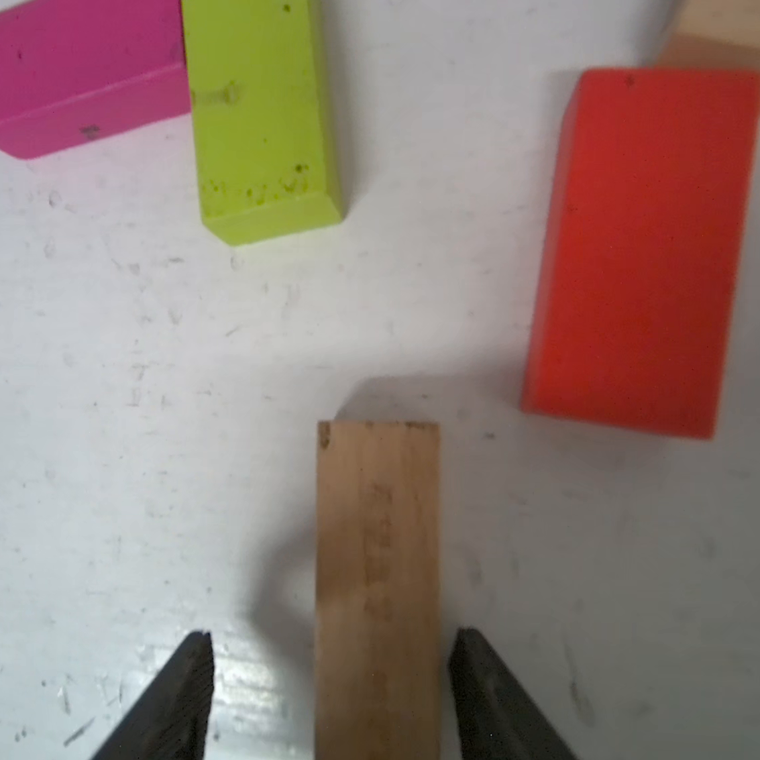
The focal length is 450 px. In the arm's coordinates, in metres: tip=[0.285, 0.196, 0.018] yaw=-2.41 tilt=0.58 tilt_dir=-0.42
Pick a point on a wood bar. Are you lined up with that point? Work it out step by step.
Wood bar: at (378, 557)
Spot straight below the gripper: (335, 655)
Offset right in the picture ≈ 0.010 m
Offset up in the picture ≈ 0.022 m
Picture right, in the arm's axes = (cos(yaw), sin(yaw)) = (cos(-2.41), sin(-2.41)) = (-0.744, -0.668)
Picture up, in the arm's axes = (-sin(yaw), cos(yaw)) = (0.668, -0.744)
Move = offset right × picture right + offset up × picture up = 0.010 × (-0.744, -0.668) + 0.022 × (0.668, -0.744) = (0.007, -0.023) m
Goal = tip + move = (0.285, 0.196) + (0.007, -0.023) = (0.292, 0.173) m
Length of the move = √(0.007² + (-0.023)²) = 0.024 m
Lined up (within 0.02 m)? 0.024 ≥ 0.02, so no
